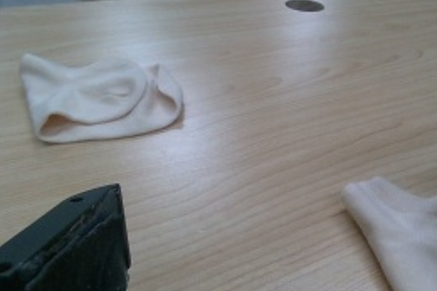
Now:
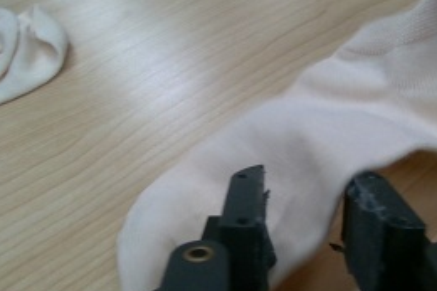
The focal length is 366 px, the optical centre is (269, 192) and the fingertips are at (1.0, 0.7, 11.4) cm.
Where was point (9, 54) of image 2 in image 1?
[136, 99]
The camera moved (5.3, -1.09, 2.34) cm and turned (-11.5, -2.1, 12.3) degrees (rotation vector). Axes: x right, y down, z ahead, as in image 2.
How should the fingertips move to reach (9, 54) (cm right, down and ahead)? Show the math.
Match in image 1: (136, 99)
Lens distortion: small
Corrected for the turn = (136, 99) rotated by (11.5, 2.1, -12.3) degrees = (117, 50)
Disparity in x = 117 - 9 = 108 px
Pixels from centre = 117 - 269 = -152 px
Depth = (focal length * move right - pixels from centre * move ahead) / disparity = (366 * 5.3 - (-152) * 2.34) / 108 = (1939.8 - (-355.68)) / 108 = 2295.48 / 108 = 21.3 cm
Right of the camera: about -15.3 cm
Down from the camera: about -8.1 cm
From the fingertips = (right, down, depth) - fingertips = (-15.3, -8.1, 21.3) - (1.0, 0.7, 11.4) = (-16.3, -8.8, 9.9) cm
Would the fingertips close on that exact spot? no
